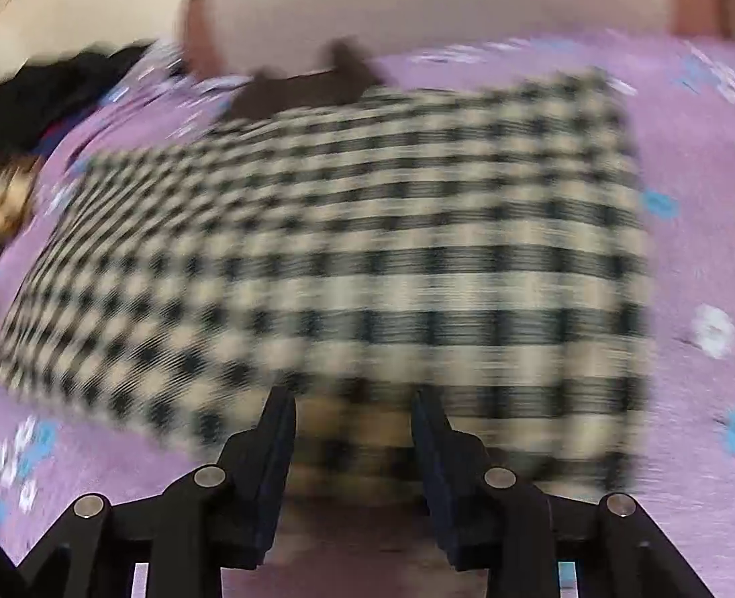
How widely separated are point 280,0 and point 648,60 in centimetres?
45.8

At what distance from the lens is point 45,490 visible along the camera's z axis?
0.575ft

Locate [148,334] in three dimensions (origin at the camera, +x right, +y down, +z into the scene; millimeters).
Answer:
(-121, 21, 206)

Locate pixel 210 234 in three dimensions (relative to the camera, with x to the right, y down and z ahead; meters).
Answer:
(-0.097, -0.040, 0.242)

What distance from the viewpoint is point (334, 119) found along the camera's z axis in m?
0.303

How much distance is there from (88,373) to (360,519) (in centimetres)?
18.0

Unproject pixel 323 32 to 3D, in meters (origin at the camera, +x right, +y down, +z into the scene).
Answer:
(-0.055, -0.350, 0.461)

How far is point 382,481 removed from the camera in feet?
0.464

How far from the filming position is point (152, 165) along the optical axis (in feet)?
1.134

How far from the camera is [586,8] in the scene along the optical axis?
36.3 centimetres

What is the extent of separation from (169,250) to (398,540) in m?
0.212

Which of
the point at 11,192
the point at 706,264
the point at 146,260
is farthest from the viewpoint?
the point at 11,192

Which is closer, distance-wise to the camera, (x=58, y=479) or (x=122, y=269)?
(x=58, y=479)

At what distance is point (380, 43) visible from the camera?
0.458 metres

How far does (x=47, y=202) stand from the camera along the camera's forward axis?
0.462m

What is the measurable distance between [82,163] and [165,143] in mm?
168

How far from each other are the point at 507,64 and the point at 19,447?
53.3cm

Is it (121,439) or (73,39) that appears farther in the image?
(73,39)

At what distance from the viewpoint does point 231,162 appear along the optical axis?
0.308m

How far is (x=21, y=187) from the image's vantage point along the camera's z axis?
0.455m

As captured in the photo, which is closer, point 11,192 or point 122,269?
point 122,269

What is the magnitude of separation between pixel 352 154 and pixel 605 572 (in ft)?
0.864

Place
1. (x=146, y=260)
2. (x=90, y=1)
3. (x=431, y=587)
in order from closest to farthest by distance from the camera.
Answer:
(x=431, y=587) → (x=146, y=260) → (x=90, y=1)
